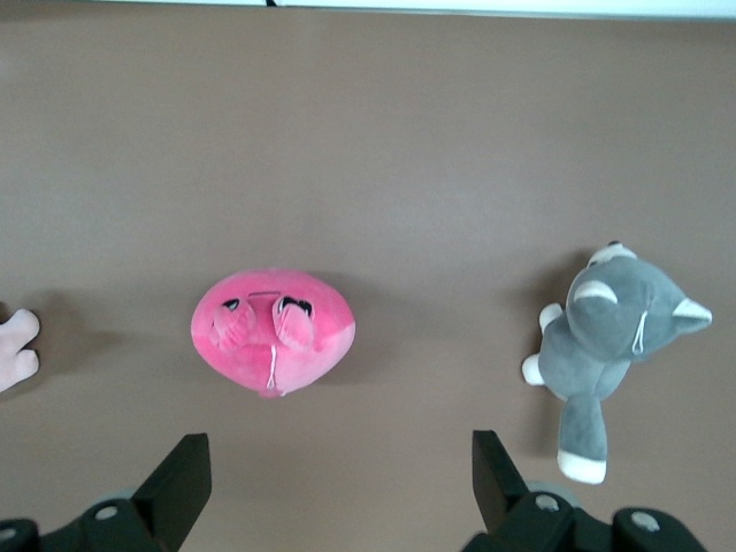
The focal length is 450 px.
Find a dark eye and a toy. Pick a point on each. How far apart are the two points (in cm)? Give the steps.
Dark eye: at (305, 305), depth ≈ 44.7 cm
Toy: at (271, 328), depth ≈ 45.5 cm
Gap in the image plane ≈ 4.3 cm
Depth gap = 45.5 − 44.7 = 0.8 cm
Total distance = √(gap in the image plane² + depth gap²) = √(4.3² + 0.8²) = 4.4 cm
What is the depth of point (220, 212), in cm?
60.0
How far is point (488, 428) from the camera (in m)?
0.62
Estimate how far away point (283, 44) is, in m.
0.58
